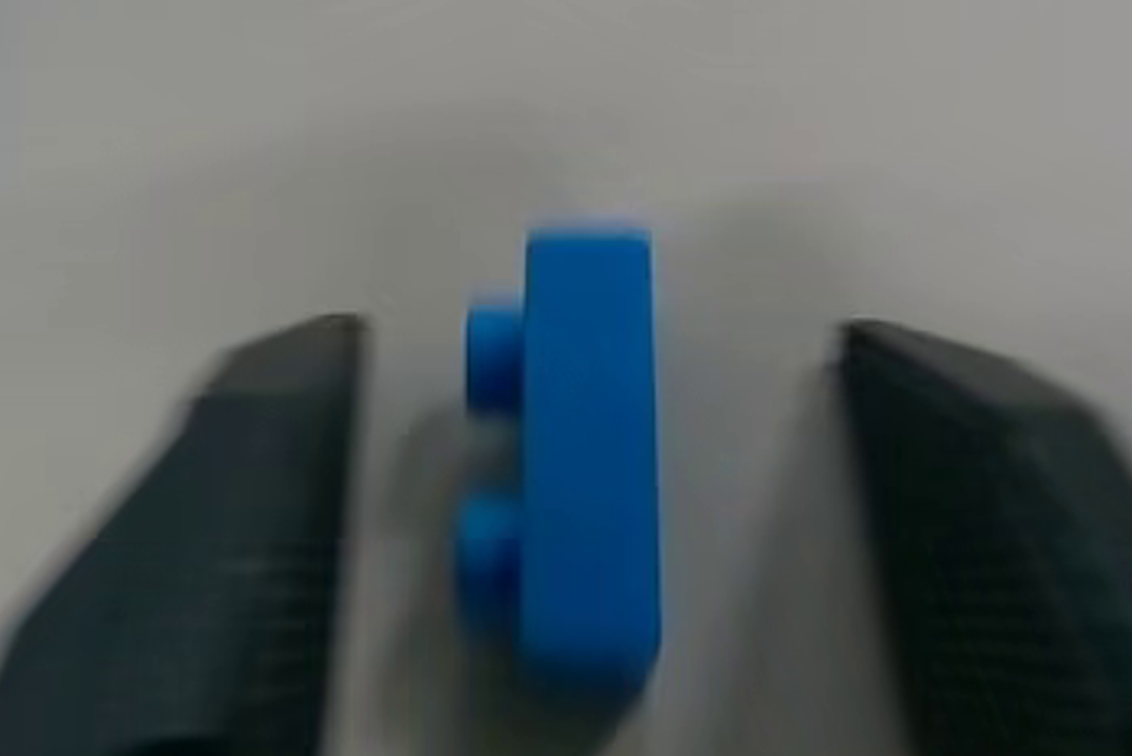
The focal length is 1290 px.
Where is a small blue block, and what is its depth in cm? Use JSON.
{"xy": [582, 442], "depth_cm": 9.4}
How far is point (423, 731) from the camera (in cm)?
9.6
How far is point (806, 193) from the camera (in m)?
0.111
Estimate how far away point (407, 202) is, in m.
0.117
